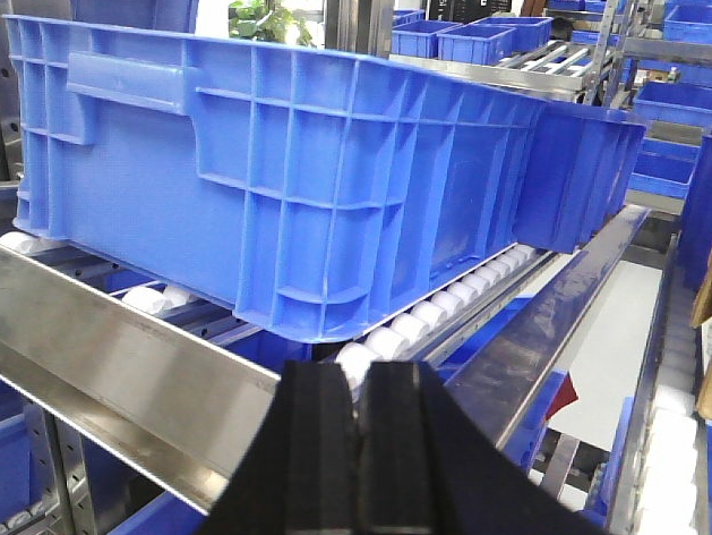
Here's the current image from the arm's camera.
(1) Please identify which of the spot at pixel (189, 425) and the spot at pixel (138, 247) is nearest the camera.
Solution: The spot at pixel (189, 425)
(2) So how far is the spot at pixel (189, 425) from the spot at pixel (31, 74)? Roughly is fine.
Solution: 29 centimetres
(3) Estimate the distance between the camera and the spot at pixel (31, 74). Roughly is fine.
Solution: 41 centimetres
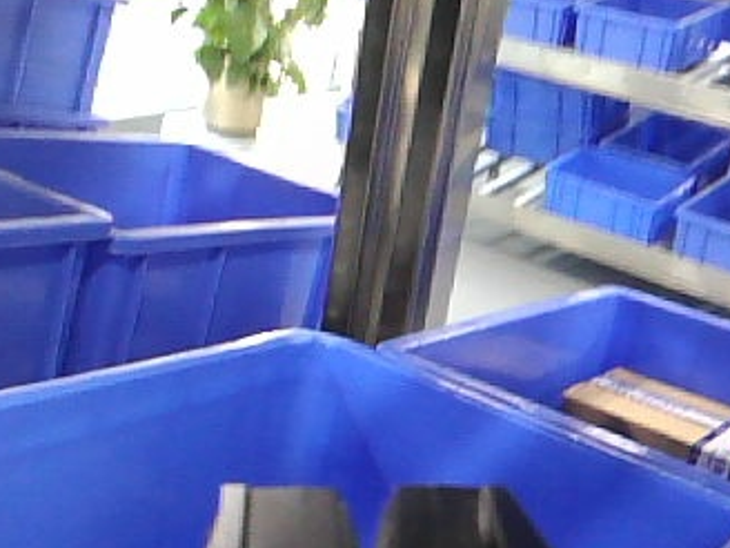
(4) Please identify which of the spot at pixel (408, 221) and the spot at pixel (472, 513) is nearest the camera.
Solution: The spot at pixel (472, 513)
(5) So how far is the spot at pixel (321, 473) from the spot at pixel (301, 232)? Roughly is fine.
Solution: 35 centimetres
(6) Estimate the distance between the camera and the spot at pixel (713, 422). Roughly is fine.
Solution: 100 centimetres
